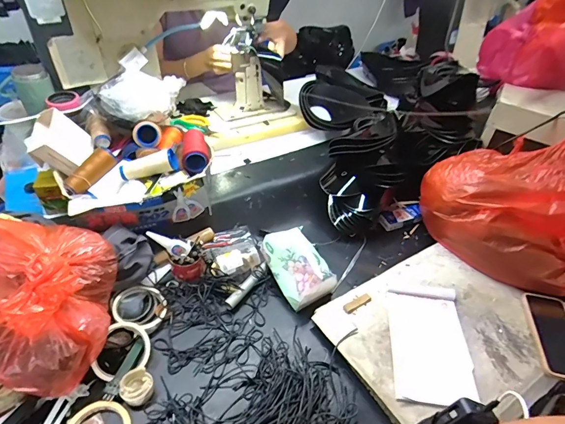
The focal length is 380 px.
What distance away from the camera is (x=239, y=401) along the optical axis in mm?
601

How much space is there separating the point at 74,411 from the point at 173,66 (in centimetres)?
96.7

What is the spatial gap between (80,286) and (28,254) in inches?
3.67

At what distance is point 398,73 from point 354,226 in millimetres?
649

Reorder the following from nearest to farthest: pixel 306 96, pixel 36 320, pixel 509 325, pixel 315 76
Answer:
pixel 36 320 < pixel 509 325 < pixel 306 96 < pixel 315 76

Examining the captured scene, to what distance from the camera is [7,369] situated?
1.661ft

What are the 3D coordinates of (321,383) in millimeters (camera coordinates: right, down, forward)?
(65, 283, 620)

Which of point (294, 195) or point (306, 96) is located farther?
point (306, 96)

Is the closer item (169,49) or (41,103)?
(41,103)

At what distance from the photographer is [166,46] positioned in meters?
1.225

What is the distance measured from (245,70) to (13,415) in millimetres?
890

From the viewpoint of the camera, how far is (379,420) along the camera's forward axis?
594mm

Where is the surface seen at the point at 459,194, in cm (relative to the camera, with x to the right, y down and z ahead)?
(35.9, -3.4, 76.1)

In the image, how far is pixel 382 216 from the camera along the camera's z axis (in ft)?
2.933

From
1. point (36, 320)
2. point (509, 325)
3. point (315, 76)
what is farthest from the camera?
point (315, 76)

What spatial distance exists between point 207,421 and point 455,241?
581 millimetres

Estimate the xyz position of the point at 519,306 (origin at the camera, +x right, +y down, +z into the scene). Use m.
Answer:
(0.457, 0.182, 0.724)

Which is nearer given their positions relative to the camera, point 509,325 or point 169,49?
point 509,325

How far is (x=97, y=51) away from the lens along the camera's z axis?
790 mm

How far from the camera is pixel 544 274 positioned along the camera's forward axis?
2.304ft

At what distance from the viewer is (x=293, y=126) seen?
108.0 cm

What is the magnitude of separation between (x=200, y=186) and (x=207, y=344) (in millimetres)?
298

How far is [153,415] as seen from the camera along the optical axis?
577 mm
